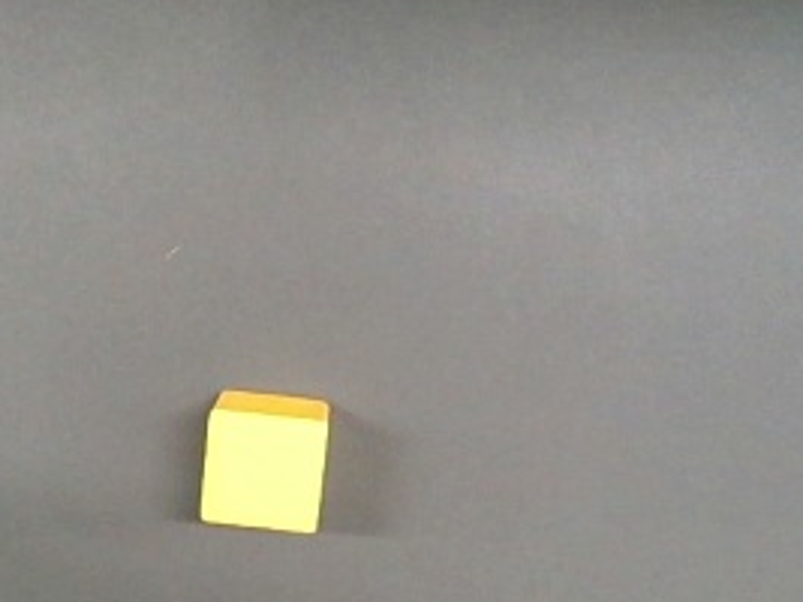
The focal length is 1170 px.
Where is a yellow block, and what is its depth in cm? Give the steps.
Pixel: (266, 449)
Edges: (258, 525), (272, 396)
Span in the image = √((272 - 258)² + (525 - 396)²) = 130 px
True span ≈ 5.7 cm
Depth = focal length · true span / span in the image = 1170 · 5.7 / 130 = 51.3 cm
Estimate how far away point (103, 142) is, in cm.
52.5
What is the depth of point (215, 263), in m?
0.534
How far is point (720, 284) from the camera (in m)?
0.535
